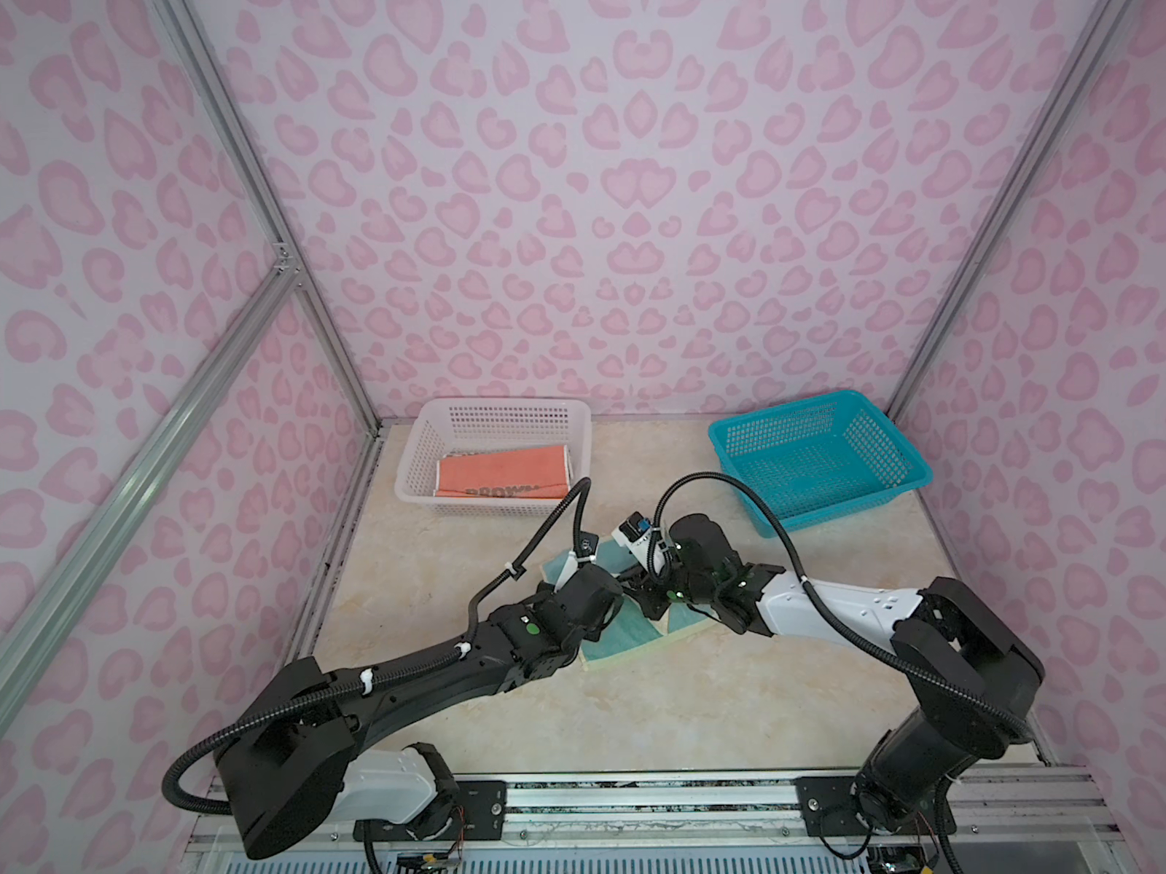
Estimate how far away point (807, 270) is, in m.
1.000
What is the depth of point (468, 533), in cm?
104.0
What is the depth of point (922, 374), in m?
1.144
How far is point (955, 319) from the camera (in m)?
1.038
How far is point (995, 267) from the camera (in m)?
0.945
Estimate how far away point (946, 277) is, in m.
1.007
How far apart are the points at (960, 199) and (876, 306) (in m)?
0.214
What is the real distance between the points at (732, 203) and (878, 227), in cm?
25.8
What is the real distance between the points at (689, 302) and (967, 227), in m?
0.483
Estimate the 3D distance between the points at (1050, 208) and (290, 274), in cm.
120.9
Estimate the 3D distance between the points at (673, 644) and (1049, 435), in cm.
67.2
